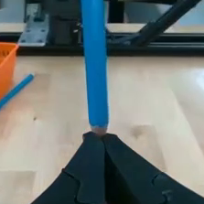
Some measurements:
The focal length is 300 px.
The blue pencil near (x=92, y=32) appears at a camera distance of 4.1 in.
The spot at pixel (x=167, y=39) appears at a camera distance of 23.2 in.
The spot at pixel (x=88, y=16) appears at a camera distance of 4.1 in.
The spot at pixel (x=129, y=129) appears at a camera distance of 15.0 in.
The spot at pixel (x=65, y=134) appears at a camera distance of 14.4 in.
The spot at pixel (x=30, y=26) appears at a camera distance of 23.7 in.
